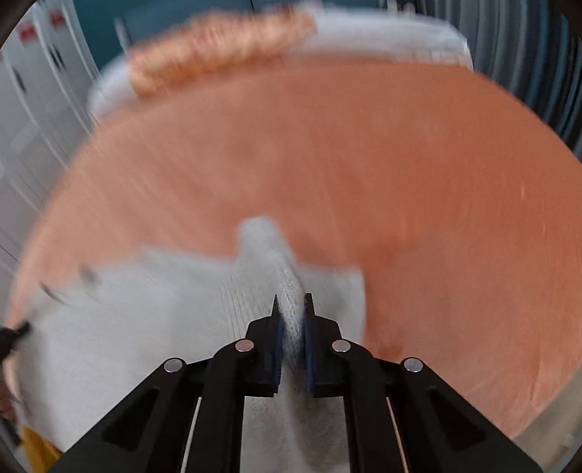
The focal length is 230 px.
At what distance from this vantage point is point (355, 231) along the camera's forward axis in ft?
0.723

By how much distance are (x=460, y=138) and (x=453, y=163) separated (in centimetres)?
9.0

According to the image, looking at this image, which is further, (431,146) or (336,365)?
(431,146)

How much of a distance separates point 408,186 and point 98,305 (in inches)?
16.18

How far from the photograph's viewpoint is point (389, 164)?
0.884 ft

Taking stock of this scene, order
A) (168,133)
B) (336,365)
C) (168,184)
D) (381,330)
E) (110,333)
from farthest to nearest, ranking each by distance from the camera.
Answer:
(168,133) → (168,184) → (110,333) → (381,330) → (336,365)

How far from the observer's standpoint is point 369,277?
0.191 meters

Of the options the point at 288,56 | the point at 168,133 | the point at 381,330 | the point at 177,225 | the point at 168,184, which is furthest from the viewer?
the point at 288,56

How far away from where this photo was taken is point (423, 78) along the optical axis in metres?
0.472

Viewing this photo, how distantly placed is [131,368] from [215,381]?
19.7 cm

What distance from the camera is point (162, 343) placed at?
0.179m

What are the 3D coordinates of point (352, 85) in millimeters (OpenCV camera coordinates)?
(142, -353, 448)

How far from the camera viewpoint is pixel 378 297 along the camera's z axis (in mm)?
178

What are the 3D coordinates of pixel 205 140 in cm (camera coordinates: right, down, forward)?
(-15.7, -17.7, 38.4)

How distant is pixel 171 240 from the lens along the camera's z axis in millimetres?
258

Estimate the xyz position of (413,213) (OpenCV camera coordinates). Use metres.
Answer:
(0.128, -0.024, 0.220)

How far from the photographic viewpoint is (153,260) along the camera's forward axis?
0.758 ft

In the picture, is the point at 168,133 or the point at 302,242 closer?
the point at 302,242

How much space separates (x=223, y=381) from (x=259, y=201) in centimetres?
22.2

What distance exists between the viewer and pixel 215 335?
17.4cm

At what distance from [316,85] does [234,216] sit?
41.1 centimetres

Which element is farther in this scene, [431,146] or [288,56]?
[288,56]

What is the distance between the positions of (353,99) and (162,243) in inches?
16.66
